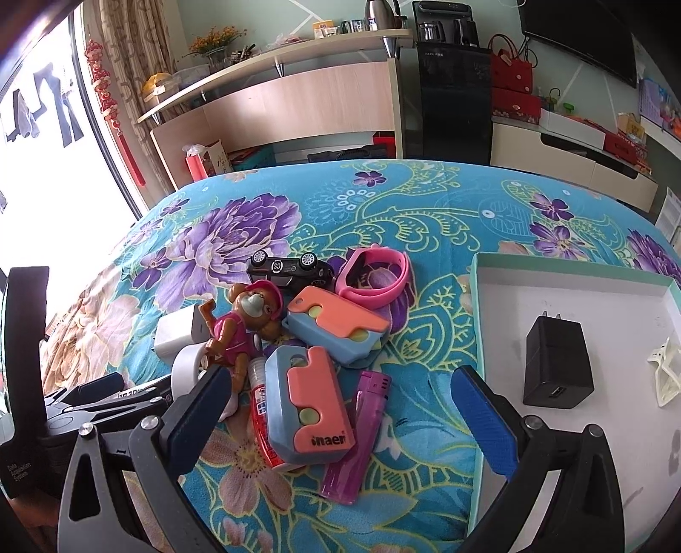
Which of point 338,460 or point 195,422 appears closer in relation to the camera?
point 195,422

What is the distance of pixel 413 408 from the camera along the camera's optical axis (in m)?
0.14

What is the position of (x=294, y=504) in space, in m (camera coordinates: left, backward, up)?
(0.025, -0.108, -0.117)

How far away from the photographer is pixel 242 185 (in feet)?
1.29

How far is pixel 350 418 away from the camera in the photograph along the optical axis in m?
0.14

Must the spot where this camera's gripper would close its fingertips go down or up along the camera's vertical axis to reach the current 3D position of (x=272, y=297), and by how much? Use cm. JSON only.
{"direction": "up", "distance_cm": 3.3}

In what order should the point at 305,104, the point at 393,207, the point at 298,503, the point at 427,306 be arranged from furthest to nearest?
the point at 305,104
the point at 393,207
the point at 427,306
the point at 298,503

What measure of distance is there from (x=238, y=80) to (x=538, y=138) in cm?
176.8

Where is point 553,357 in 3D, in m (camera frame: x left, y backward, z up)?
(-0.122, -0.108, -0.037)

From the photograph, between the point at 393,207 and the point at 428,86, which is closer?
the point at 393,207

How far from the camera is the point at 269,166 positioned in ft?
5.16

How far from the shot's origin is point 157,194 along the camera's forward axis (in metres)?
1.19

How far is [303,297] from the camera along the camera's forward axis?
7.31 inches

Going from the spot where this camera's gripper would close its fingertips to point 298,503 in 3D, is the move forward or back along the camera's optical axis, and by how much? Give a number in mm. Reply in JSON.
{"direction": "back", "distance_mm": 21}

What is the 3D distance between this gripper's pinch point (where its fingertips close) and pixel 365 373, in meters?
0.03

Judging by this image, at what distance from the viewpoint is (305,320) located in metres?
0.17

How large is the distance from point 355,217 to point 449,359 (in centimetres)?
17.6

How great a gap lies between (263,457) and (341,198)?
10.85 inches

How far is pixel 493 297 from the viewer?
176 millimetres

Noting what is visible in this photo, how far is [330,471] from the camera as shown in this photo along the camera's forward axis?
11.5 centimetres

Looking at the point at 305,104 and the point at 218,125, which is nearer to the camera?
the point at 305,104

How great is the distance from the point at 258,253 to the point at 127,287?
22.3 centimetres

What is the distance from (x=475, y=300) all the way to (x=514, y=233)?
13.5 cm

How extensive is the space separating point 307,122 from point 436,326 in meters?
1.45

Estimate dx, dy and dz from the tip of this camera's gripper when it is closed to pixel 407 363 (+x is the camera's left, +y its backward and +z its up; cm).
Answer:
(-4.3, -3.1, -0.9)

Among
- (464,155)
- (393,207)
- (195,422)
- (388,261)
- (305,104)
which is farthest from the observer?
(305,104)

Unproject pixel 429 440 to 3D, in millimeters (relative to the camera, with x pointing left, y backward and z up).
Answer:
(-50, -122, -82)
